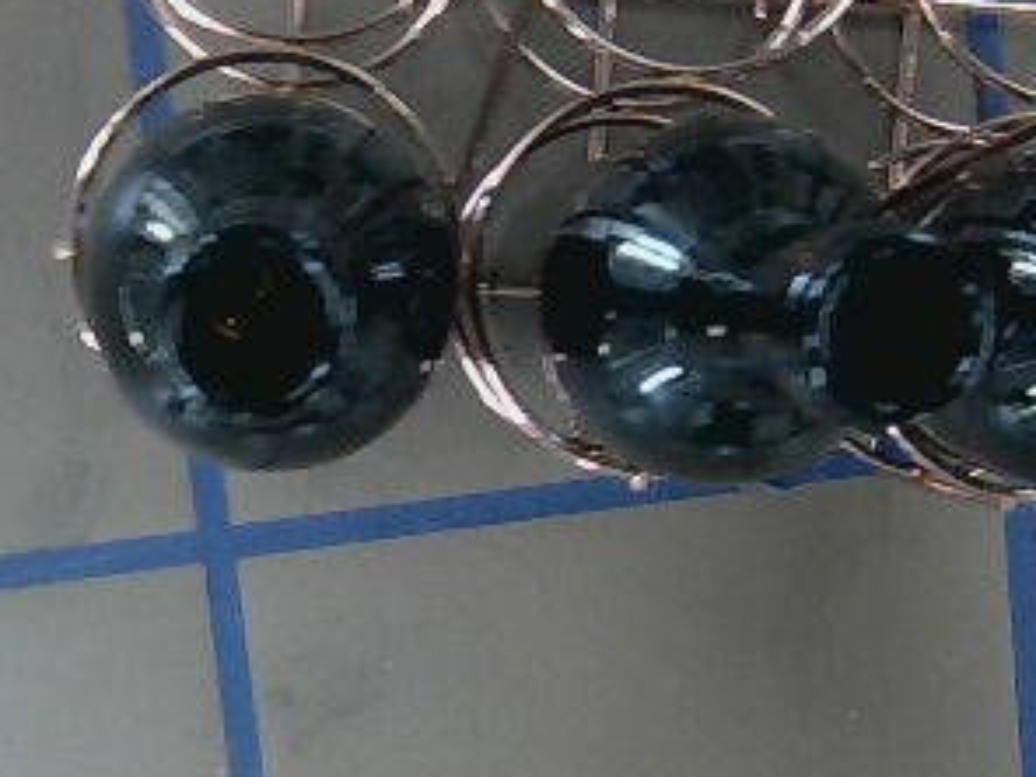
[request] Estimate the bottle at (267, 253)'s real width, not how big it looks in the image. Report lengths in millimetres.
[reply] 70 mm
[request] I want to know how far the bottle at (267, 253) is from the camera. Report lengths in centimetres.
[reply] 22.3 cm
